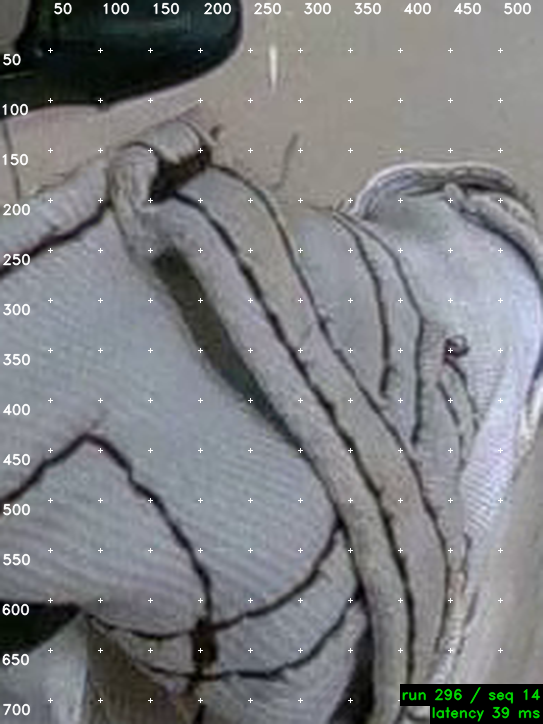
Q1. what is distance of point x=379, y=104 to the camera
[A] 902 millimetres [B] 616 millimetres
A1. B

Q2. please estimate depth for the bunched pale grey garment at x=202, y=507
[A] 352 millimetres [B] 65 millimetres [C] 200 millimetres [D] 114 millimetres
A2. B

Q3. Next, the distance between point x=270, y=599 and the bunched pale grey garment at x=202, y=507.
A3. 8 millimetres

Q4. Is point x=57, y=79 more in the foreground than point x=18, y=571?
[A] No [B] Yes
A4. A

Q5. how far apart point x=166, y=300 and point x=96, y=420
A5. 9 millimetres

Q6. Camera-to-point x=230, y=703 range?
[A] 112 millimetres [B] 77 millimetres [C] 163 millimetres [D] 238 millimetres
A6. B

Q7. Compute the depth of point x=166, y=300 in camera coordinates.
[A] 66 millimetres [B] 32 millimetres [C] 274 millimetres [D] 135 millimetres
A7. A

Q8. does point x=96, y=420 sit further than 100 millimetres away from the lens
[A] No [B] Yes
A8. A

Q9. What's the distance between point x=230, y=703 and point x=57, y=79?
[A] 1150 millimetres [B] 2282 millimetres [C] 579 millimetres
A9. C

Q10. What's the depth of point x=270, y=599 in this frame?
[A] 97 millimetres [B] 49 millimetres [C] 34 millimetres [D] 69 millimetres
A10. D

